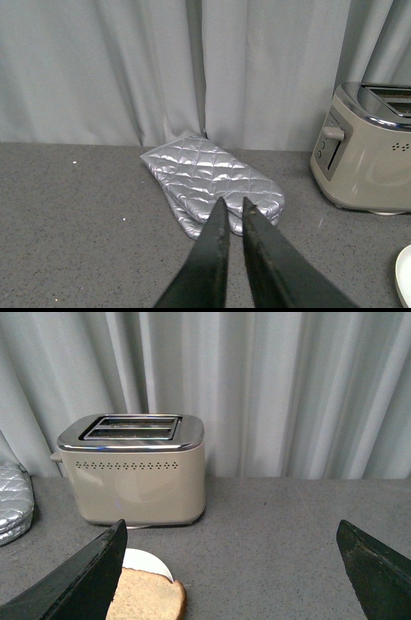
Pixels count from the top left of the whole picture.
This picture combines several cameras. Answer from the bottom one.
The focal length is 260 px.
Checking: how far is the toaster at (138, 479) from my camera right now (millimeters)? 428mm.
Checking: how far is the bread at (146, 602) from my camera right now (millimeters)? 344mm.
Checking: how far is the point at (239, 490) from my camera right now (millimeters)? 608mm.
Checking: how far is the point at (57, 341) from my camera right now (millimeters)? 496mm.
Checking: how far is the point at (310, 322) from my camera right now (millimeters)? 505mm.
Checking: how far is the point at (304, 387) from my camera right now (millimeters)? 584mm.
